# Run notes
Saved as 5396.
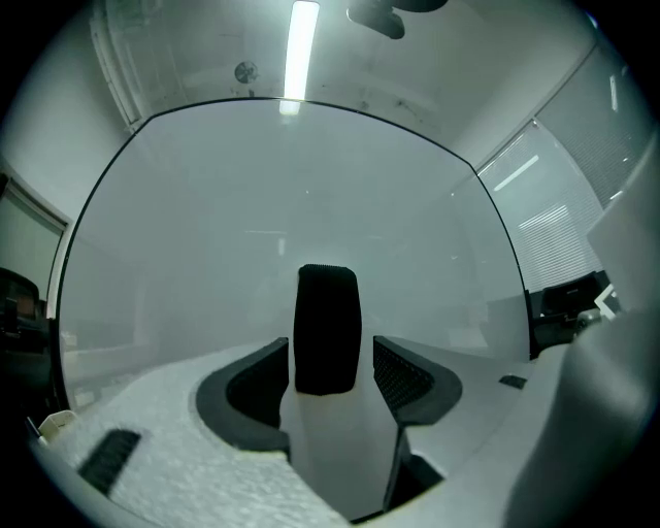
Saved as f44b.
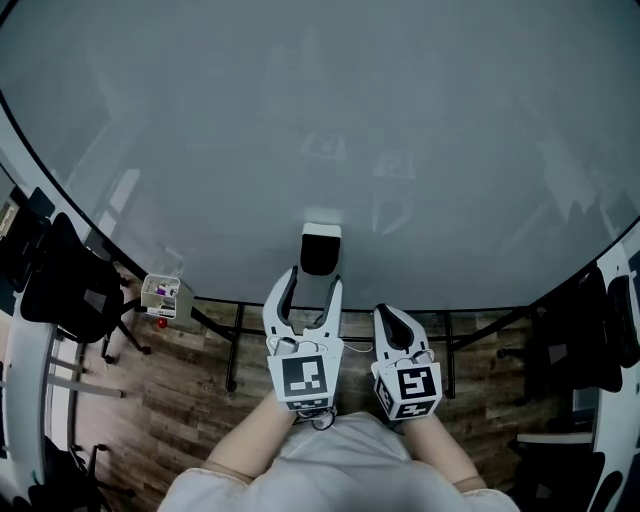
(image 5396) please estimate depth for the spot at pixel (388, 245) Approximately 18.5cm.
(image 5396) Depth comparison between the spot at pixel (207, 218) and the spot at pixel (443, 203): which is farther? I'd go with the spot at pixel (443, 203).
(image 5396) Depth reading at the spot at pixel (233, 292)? Its depth is about 12.5cm.
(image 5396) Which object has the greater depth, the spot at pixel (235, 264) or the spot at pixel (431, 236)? The spot at pixel (431, 236) is further away.
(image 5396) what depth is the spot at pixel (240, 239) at I'd say 14.2cm.
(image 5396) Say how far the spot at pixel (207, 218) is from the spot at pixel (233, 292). That's roughly 8.9cm.
